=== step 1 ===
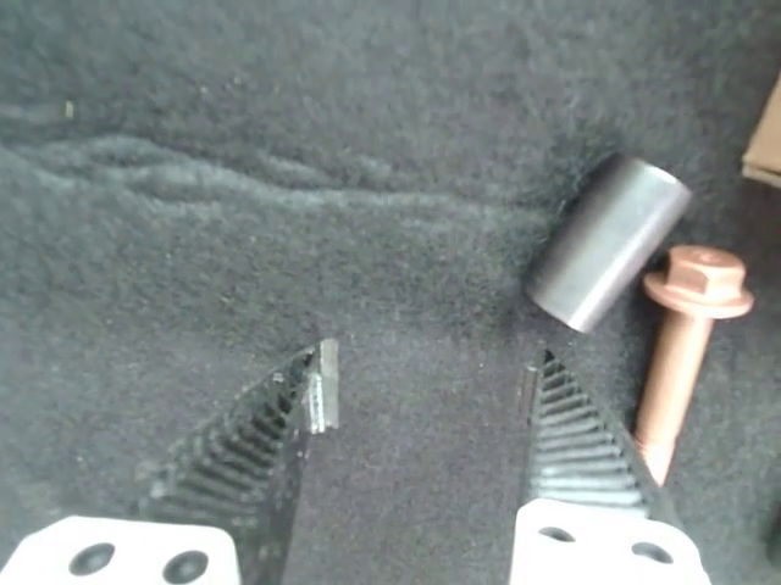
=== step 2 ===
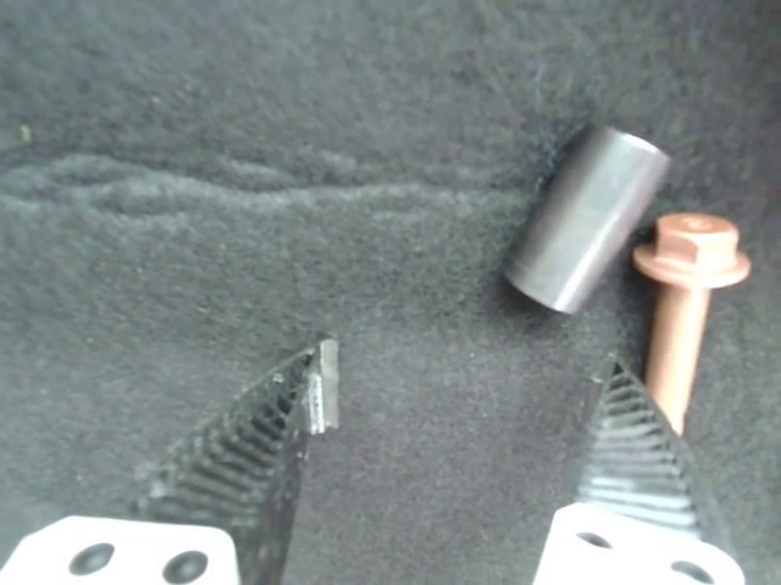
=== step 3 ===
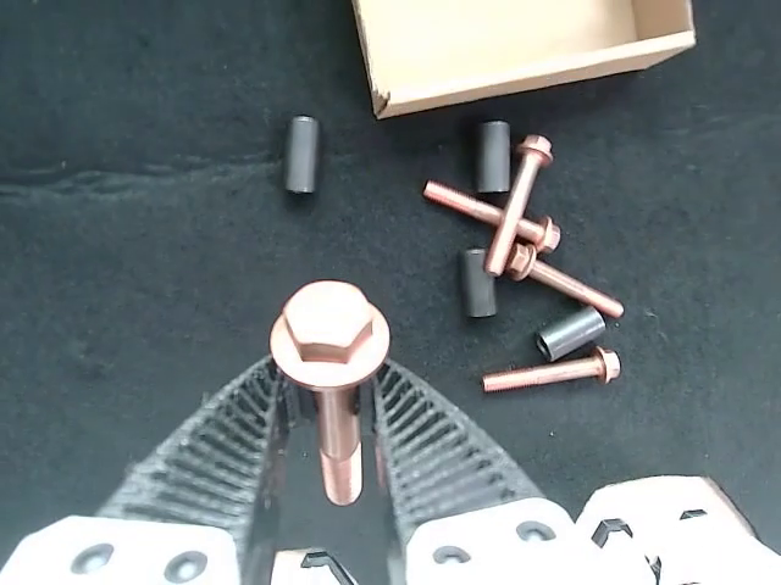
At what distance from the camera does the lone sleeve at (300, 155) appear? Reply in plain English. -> The lone sleeve at (300, 155) sits about 27.4 centimeters away.
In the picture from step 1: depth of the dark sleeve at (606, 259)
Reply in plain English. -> About 11.9 centimeters from the camera.
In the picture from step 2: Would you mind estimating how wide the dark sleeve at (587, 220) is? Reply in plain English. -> It measures about 1.9 centimeters.
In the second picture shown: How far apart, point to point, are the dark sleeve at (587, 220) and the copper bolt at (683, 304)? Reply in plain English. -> 3.4 centimeters
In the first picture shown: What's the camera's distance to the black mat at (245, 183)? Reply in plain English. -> Approximately 12.7 centimeters.
